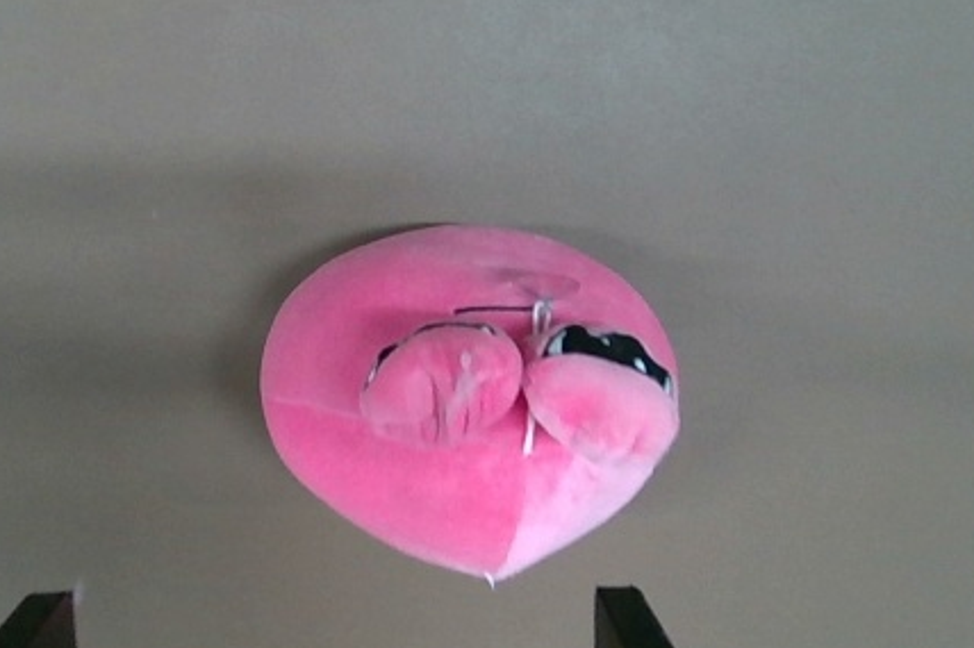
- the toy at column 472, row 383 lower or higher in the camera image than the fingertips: higher
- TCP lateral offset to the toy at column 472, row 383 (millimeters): 38 right
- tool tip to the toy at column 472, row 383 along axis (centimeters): 13.3
